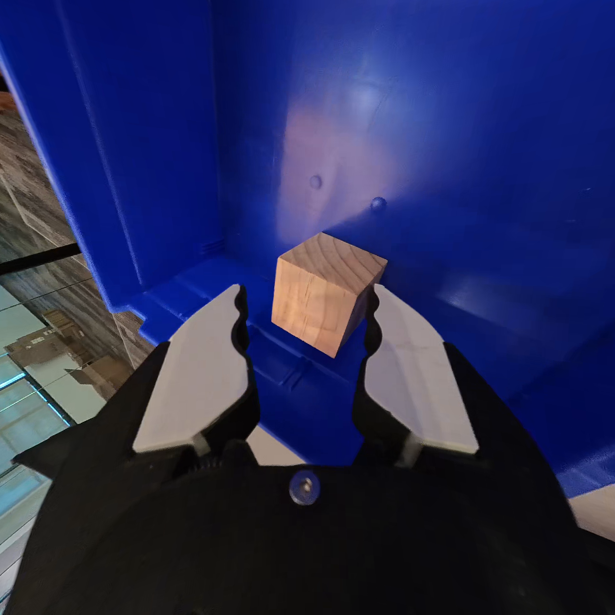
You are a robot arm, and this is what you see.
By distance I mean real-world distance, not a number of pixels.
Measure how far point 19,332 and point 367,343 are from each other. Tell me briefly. The distance of point 19,332 from point 367,343 is about 264.1 inches.
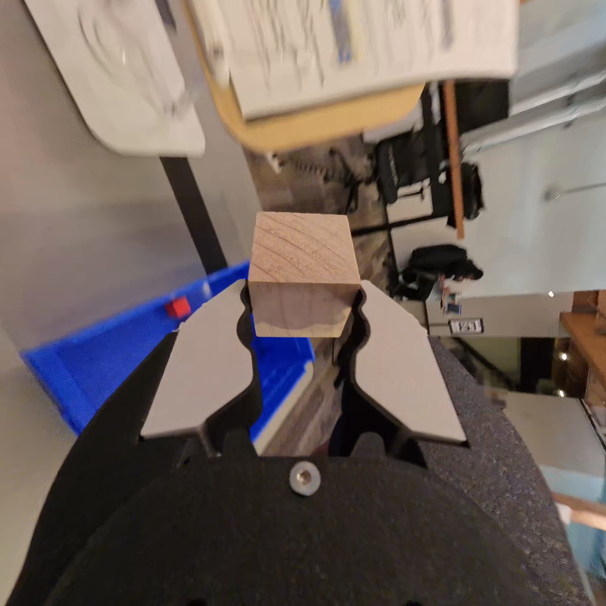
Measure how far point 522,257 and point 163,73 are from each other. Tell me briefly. The distance of point 522,257 from point 163,73 is about 184.7 inches.
